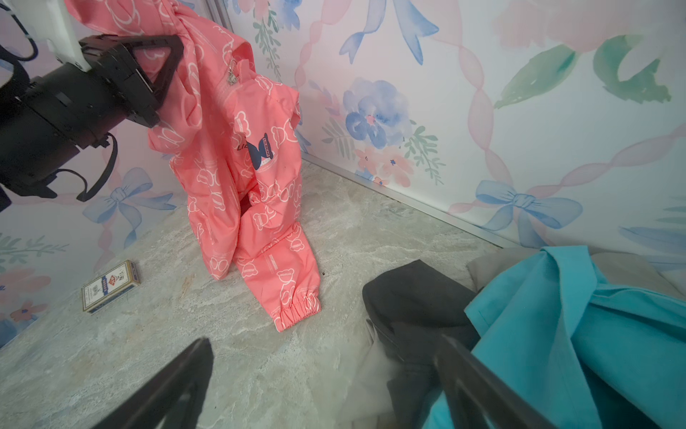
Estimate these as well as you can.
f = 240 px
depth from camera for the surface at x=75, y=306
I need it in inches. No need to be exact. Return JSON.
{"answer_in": 18}
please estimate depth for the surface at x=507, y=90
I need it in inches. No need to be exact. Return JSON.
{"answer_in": 13}
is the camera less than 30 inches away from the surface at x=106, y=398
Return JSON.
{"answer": true}
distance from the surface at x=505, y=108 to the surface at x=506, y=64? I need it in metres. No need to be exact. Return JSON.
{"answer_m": 0.06}
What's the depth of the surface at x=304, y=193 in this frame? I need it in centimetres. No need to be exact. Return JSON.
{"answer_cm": 58}
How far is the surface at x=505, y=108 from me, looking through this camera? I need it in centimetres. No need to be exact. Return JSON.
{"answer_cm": 35}
